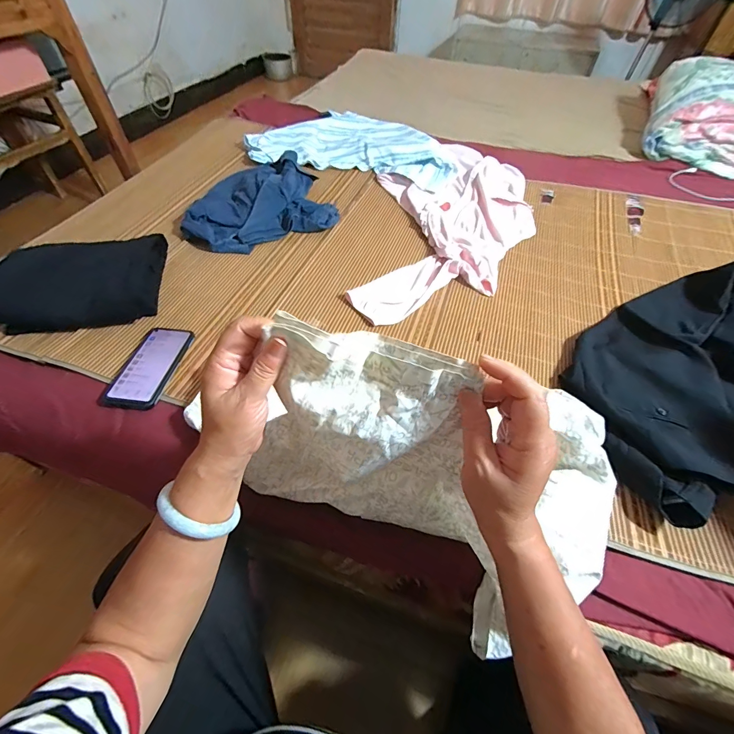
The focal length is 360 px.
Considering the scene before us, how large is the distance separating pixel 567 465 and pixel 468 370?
1.007 ft

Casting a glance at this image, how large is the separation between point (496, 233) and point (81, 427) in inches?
36.17

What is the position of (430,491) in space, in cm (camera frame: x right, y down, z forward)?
(6.6, 13.0, 37.5)

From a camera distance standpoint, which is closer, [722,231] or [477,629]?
[477,629]

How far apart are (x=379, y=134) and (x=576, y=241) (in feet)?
2.114

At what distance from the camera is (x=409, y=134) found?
3.456 feet

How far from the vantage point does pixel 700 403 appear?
1.768ft

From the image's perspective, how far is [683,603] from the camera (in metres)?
0.413

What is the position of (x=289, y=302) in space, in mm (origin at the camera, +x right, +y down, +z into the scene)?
(-151, -125, 698)

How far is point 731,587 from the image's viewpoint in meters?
0.425

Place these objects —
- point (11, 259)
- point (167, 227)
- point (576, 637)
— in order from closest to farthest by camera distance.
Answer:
1. point (576, 637)
2. point (11, 259)
3. point (167, 227)

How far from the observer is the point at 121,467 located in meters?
0.538

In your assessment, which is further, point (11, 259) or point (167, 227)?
point (167, 227)

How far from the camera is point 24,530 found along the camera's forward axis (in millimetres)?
834

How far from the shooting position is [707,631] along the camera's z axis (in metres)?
0.398

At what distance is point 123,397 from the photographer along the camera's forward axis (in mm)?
536

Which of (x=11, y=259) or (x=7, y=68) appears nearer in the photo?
(x=11, y=259)

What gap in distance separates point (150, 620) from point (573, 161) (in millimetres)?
1423

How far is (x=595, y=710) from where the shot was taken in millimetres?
262

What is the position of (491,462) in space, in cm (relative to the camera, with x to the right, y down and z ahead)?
(9.5, 7.3, 27.3)

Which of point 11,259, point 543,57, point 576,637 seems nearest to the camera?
point 576,637

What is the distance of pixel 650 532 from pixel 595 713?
0.959 feet

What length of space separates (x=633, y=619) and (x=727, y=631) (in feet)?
0.293
